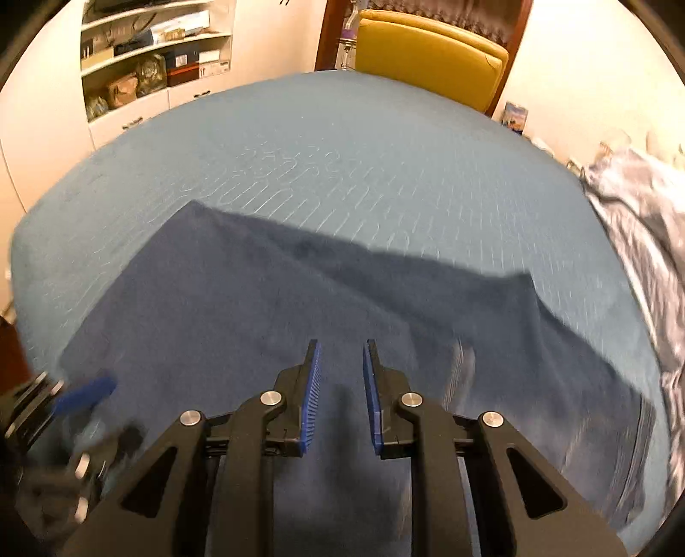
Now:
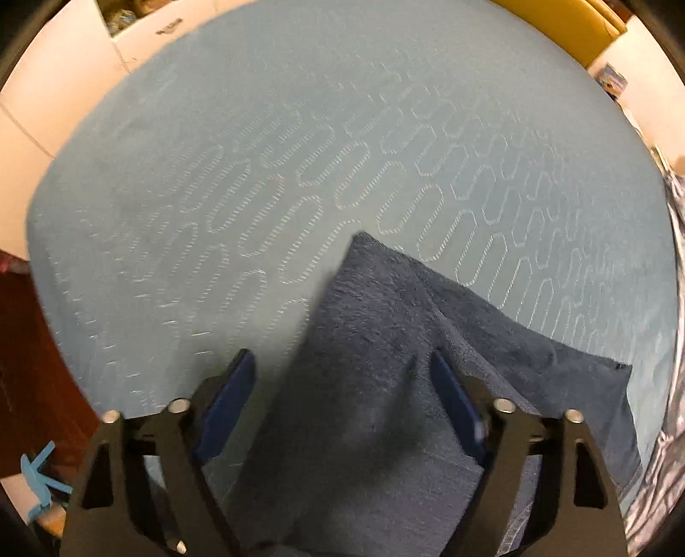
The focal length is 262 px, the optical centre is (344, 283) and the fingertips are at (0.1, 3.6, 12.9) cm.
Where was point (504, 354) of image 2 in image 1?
[294, 246]
